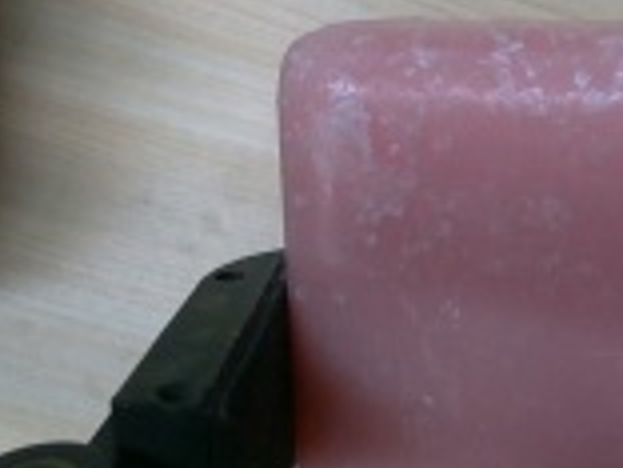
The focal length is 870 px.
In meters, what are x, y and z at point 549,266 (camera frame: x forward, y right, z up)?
(0.078, 0.022, -0.003)

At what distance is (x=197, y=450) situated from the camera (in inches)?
2.76

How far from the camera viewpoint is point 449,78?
0.076 m

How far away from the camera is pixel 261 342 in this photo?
0.082 metres

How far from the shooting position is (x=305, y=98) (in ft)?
0.262

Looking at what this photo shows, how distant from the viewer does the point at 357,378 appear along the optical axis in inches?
3.31

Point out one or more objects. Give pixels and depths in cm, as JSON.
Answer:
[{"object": "pink soap bar", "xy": [529, 342], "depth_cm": 8.0}]

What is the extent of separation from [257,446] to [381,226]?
2.3 cm

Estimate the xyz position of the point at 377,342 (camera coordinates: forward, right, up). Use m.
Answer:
(0.083, 0.007, -0.010)

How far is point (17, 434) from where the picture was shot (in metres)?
0.239

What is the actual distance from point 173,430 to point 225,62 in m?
0.145

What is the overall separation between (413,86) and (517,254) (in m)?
0.018

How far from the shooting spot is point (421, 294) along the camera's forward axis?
8.1cm

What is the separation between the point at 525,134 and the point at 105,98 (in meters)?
0.153

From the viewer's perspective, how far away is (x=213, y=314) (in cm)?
8.6
